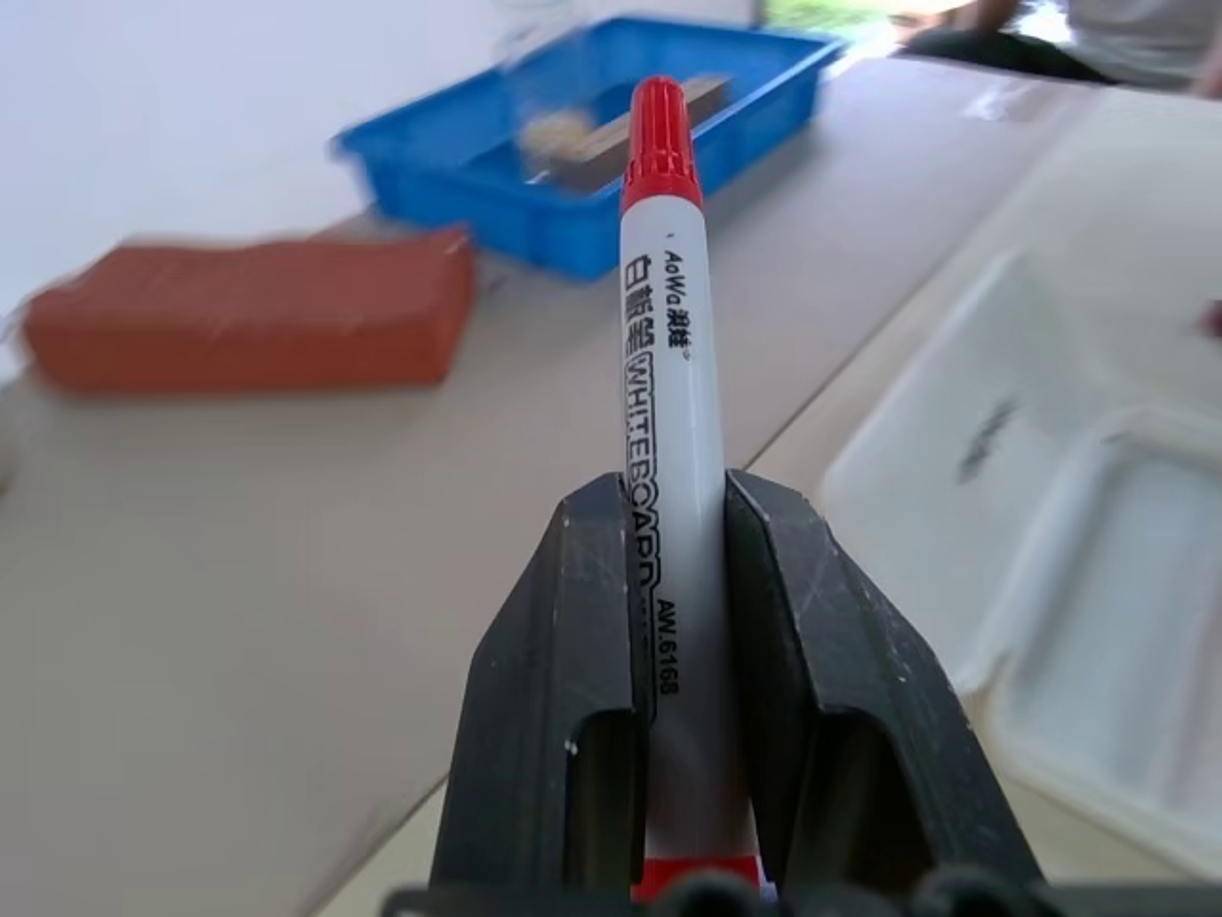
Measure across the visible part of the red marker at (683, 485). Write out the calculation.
Real size ≈ 1.1 cm
Opposite edges: (628, 487), (722, 485)
Size in pixels = sqrt((722 - 628)^2 + (487 - 485)^2) = 94 px
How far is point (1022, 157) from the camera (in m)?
0.575
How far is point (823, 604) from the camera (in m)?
0.068
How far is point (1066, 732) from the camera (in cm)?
24.0
